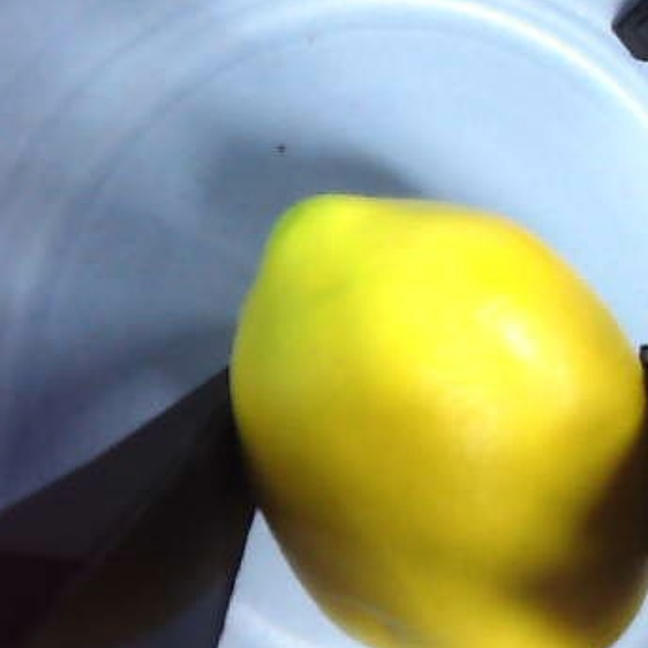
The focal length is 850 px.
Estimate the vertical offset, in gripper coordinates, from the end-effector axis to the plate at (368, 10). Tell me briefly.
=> It's 4.3 cm up.
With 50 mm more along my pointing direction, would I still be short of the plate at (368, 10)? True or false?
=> True.
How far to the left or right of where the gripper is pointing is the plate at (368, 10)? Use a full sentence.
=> In the left-right direction, the plate at (368, 10) is displaced from the claw by 2.1 cm to the left.
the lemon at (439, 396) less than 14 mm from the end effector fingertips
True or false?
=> False.
